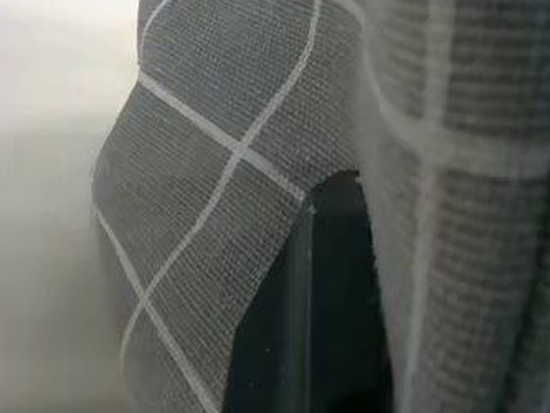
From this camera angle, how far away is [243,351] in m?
0.065

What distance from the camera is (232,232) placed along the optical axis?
0.107 m

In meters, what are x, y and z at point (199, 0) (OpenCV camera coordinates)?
(-0.016, -0.044, 0.137)

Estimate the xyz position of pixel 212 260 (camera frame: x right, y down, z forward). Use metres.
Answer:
(-0.010, 0.009, 0.110)

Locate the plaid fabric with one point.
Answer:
(459,86)

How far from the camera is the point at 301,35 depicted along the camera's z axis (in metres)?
0.106

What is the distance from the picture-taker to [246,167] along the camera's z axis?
10.9 cm

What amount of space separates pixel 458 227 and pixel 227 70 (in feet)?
0.248

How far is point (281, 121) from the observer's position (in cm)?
10.4

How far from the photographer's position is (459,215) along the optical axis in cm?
5.5

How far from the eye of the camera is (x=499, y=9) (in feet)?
0.160

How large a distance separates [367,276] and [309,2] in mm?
59

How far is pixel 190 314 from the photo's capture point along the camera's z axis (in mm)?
110

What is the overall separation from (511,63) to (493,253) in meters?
0.016
